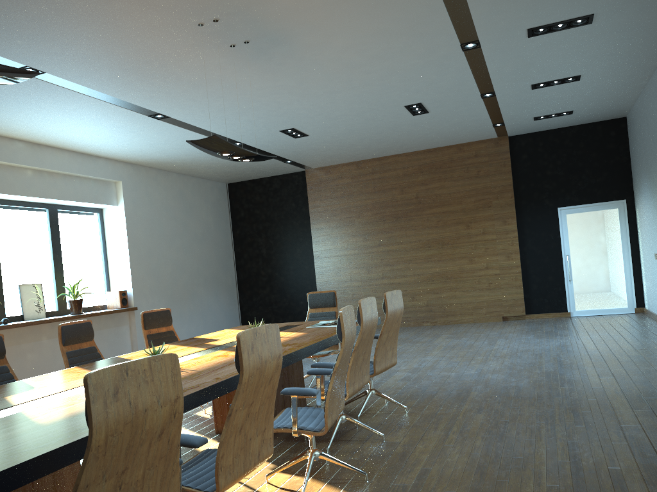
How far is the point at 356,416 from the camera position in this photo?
5225 millimetres

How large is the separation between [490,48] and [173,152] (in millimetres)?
5786

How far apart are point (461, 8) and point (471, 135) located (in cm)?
583

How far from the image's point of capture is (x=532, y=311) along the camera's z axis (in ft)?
37.4

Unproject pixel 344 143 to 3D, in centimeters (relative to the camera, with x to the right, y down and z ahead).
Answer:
(31, -241, 1066)

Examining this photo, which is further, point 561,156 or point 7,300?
point 561,156

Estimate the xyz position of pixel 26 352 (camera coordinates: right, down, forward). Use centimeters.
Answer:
(-439, 116, 827)

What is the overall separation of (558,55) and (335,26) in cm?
311

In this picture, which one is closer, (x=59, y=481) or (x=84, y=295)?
(x=59, y=481)

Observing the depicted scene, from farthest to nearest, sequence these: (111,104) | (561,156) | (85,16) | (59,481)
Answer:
(561,156), (111,104), (85,16), (59,481)

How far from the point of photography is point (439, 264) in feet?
39.1

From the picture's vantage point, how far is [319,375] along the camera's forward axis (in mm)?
3943

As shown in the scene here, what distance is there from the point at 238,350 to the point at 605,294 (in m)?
10.2

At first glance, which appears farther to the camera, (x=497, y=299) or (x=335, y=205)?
(x=335, y=205)

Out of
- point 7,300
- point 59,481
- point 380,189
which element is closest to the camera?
point 59,481

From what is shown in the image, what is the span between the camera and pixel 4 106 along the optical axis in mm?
6823

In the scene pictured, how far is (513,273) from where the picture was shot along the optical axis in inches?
450

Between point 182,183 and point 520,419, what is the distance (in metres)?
9.31

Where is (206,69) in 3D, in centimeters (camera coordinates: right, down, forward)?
(-134, -225, 629)

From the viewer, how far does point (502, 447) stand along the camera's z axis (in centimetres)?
401

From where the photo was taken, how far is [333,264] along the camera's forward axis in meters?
12.8

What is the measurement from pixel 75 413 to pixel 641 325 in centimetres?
900

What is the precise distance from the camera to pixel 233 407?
257 centimetres
